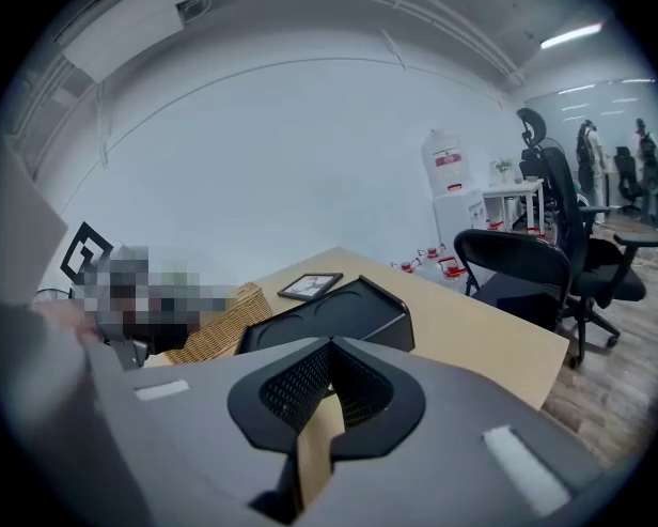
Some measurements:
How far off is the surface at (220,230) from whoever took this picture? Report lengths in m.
0.817 m
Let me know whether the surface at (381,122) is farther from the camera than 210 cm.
no
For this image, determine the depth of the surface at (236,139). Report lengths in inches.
28.5 in
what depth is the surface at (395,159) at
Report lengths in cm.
97.5 cm
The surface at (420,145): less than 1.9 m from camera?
yes
